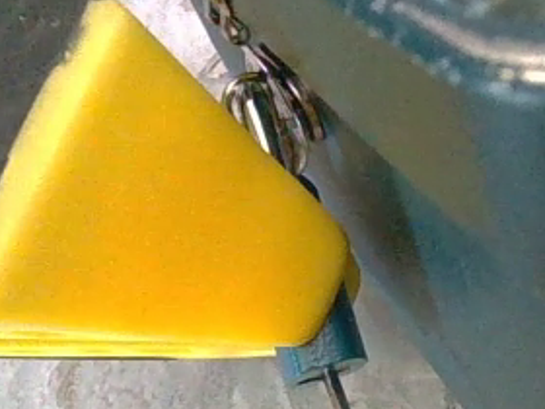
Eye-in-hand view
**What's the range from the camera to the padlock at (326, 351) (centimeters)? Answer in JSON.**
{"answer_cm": 9.0}

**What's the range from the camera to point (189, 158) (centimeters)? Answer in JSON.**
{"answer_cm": 8.0}

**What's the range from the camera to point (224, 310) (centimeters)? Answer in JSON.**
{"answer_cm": 8.3}

